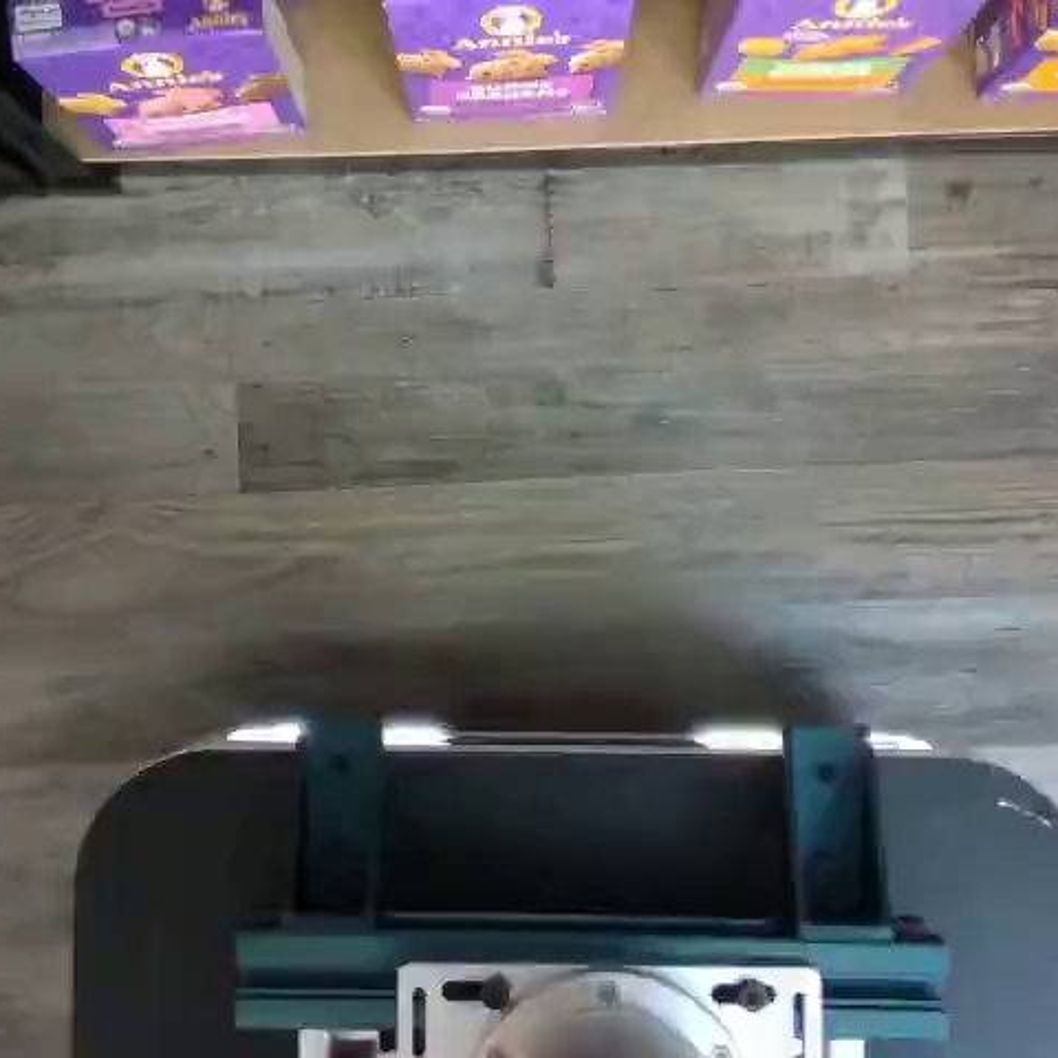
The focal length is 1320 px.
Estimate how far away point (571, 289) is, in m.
0.99
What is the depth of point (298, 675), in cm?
99.3
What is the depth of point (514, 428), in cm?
99.0
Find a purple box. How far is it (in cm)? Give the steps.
Position in the image: (477, 60)
Opposite edges: (397, 60), (622, 60)
Apparent span = 622 − 397 = 225 px
Actual span ≈ 13.8 cm
Depth = focal length × actual span / apparent span = 1320 × 13.8 / 225 = 81.0 cm
